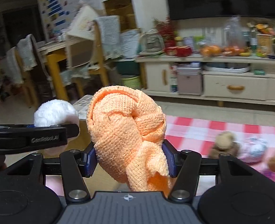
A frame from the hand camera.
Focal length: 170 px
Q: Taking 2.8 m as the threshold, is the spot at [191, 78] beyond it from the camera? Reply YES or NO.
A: NO
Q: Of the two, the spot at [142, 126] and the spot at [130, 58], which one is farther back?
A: The spot at [130, 58].
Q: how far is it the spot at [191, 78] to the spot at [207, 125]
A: That's roughly 1.00 m.
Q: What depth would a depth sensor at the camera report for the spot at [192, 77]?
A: About 1.31 m from the camera.
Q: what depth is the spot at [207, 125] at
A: I'd estimate 0.40 m.
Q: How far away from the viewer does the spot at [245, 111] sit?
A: Around 1.17 m.
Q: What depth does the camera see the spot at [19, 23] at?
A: Looks like 3.21 m.
